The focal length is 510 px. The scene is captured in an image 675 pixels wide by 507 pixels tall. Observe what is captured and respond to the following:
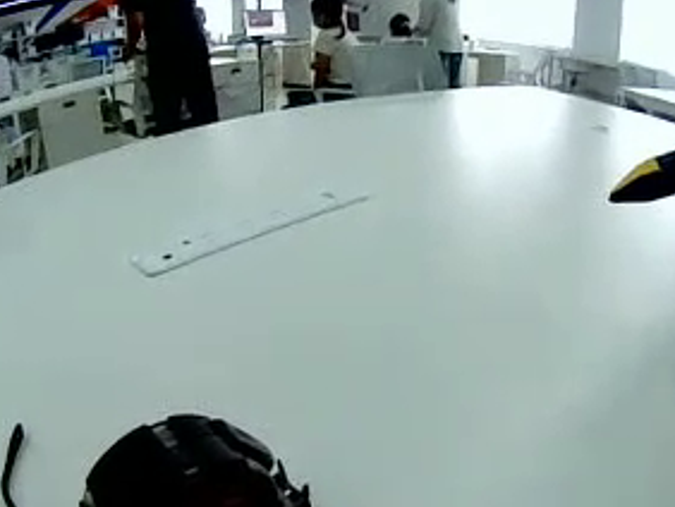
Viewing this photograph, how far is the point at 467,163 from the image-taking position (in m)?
0.810

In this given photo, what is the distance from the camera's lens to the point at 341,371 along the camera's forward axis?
0.343 metres

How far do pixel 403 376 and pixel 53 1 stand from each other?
23.182ft

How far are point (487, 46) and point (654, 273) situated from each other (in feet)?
20.846

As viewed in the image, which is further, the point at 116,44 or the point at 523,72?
the point at 523,72

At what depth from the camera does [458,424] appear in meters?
0.294

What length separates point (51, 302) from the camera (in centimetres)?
43.7

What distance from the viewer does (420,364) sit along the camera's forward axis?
348 millimetres

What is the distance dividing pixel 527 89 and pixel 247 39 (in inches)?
102.18

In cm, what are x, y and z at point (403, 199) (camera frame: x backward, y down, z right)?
(-64.9, -7.0, 8.3)

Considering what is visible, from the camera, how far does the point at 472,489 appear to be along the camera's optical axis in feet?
0.814

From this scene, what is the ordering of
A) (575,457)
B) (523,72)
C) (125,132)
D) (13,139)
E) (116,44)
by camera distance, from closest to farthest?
(575,457)
(13,139)
(125,132)
(116,44)
(523,72)

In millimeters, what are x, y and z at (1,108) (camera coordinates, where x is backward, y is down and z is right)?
(-2535, -962, -2048)

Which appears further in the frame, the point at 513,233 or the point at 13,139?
the point at 13,139

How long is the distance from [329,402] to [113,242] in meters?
0.366

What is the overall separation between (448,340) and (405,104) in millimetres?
1093

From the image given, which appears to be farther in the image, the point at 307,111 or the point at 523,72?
the point at 523,72

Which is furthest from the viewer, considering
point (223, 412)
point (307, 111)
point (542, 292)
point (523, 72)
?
point (523, 72)

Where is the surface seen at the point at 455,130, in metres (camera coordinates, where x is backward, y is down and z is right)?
(-1.053, -0.270, 0.249)

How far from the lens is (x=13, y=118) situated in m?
2.616

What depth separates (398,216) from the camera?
0.598 meters

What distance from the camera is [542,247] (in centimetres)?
52.7

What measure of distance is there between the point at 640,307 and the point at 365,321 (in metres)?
0.262
